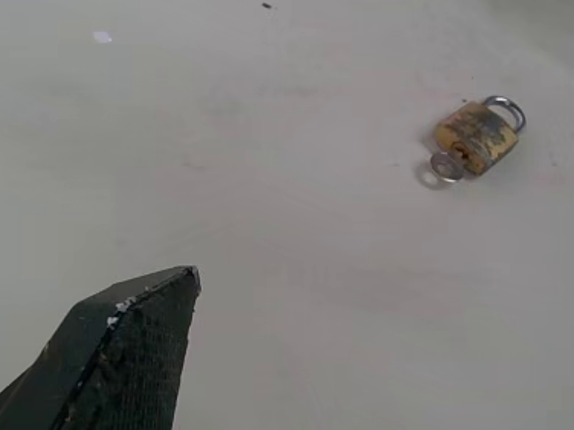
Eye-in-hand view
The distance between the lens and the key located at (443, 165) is 20.2cm.
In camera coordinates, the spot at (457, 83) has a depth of 23.1cm.
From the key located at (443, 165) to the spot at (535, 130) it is 4.8cm.
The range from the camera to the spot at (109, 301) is 7.8cm.
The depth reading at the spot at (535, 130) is 22.2cm.
